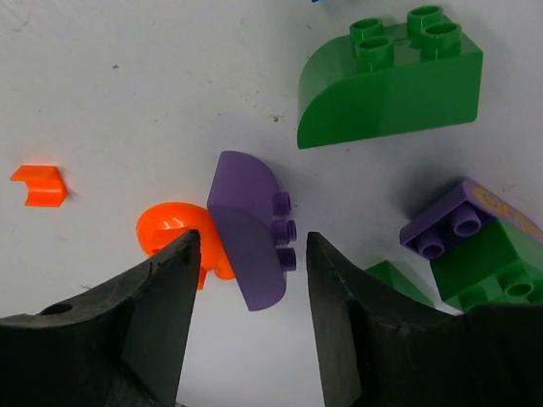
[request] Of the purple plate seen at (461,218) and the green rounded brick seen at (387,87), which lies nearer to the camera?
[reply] The green rounded brick.
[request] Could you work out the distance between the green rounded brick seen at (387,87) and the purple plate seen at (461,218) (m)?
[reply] Approx. 0.065 meters.
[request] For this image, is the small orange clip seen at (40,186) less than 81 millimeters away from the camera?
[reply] No.
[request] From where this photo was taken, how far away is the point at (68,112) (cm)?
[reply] Approx. 13.9 centimeters.
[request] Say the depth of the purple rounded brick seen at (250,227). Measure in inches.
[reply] Approx. 5.2 inches.
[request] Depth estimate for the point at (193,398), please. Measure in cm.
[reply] Approx. 32.1 centimeters.
